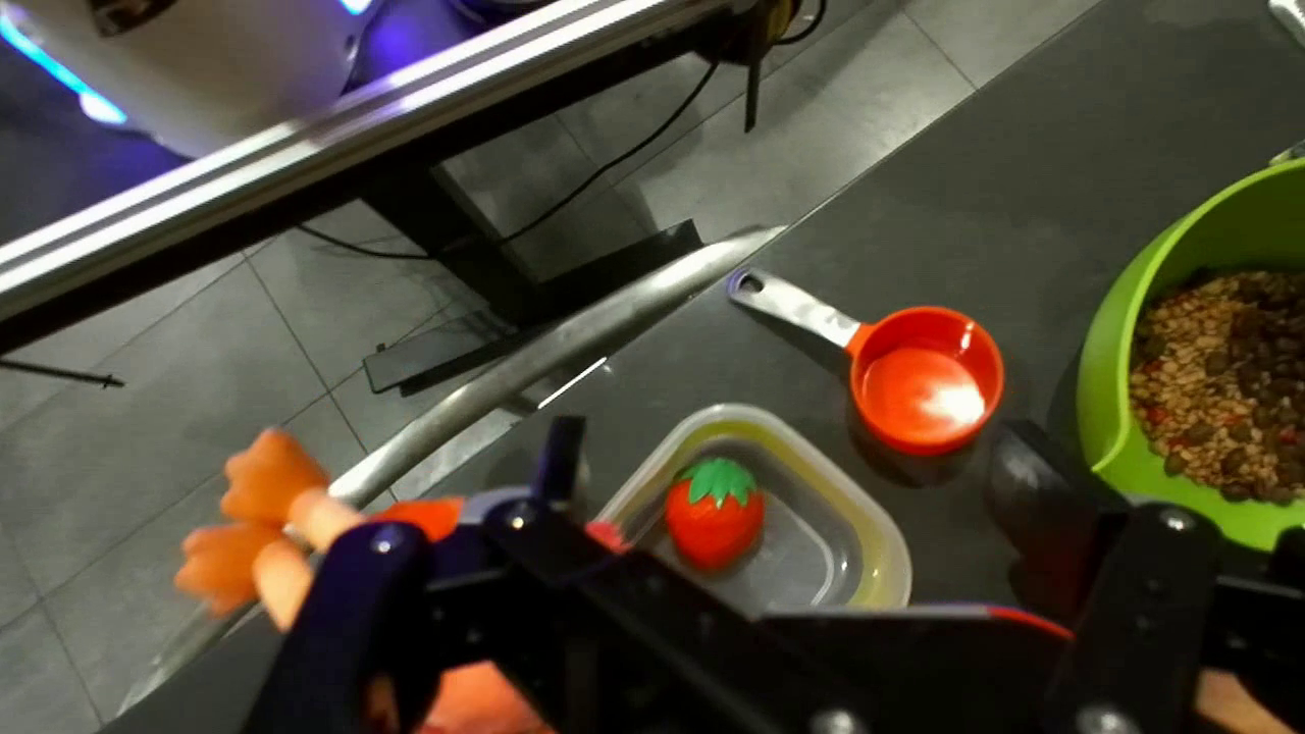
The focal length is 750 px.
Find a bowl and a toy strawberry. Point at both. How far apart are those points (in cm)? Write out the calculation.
Bowl: pixel (889, 539), depth ≈ 28.5 cm
Toy strawberry: pixel (713, 516), depth ≈ 31.4 cm
Offset across the image ≈ 6.5 cm
Depth offset = 31.4 - 28.5 = 2.9 cm
Distance = sqrt(offset across the image^2 + depth offset^2) = sqrt(6.5^2 + 2.9^2) = 7.1 cm
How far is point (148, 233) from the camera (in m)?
0.409
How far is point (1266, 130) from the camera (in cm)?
37.0
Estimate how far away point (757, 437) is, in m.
0.318
